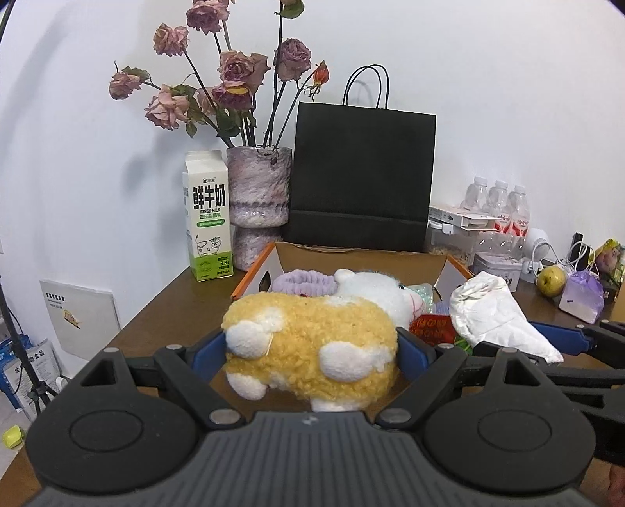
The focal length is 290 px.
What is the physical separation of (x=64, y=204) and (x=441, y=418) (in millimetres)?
1013

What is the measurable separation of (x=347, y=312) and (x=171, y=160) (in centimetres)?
64.1

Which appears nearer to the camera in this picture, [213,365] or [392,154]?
[213,365]

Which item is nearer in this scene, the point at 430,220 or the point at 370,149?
the point at 370,149

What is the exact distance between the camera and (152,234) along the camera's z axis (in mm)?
669

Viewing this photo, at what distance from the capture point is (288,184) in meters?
0.528

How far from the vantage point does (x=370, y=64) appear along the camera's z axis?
51.7 cm

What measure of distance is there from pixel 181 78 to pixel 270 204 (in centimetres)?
40.1

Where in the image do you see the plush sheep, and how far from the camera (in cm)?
[312,343], 12.4 cm

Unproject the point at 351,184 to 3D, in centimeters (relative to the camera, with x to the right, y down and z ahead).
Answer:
(7.1, -13.3, 50.3)

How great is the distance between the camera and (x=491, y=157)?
56.2 centimetres

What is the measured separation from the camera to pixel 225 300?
448mm

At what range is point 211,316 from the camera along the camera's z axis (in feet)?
1.313

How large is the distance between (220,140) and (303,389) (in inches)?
23.72

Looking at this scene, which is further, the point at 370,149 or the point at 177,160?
the point at 177,160

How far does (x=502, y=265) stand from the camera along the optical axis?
1.655ft

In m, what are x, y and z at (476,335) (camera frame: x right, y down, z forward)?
(0.107, 0.049, 0.163)

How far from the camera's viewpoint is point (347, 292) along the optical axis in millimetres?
173
